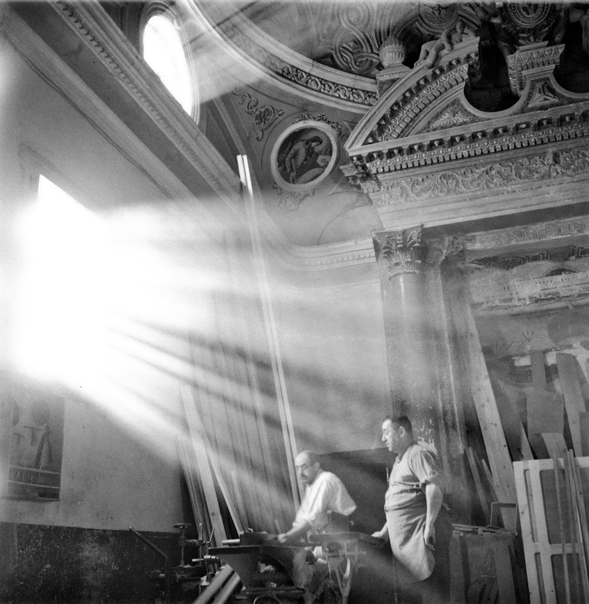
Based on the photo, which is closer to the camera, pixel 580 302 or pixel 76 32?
pixel 76 32

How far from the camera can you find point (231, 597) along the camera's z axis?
179 inches

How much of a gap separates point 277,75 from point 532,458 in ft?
19.2

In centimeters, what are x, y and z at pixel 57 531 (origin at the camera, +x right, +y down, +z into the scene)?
(-156, 151, 461)

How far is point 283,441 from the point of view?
7.69 m

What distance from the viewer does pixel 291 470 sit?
7.48m

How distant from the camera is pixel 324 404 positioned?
911 centimetres

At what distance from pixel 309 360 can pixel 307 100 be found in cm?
355

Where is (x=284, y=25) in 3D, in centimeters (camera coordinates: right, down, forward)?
(-14, -369, 934)

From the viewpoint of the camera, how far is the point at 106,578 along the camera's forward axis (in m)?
4.97

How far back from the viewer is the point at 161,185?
23.9 ft

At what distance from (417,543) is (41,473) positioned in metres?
2.63

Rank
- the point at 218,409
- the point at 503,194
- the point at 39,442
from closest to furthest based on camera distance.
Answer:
the point at 39,442
the point at 218,409
the point at 503,194

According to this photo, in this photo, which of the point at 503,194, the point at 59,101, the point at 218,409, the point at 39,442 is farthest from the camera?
the point at 503,194

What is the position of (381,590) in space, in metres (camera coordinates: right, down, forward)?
(0.64, 2.11, 5.12)

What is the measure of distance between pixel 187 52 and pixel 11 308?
4827 millimetres

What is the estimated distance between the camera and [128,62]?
19.6 ft

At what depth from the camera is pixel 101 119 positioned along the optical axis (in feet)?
20.4

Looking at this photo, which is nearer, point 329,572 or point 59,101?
point 329,572

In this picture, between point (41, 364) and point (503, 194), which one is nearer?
point (41, 364)

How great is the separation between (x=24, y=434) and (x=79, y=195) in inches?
82.6

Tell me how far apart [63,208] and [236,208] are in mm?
3401

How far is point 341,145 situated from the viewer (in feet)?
31.6
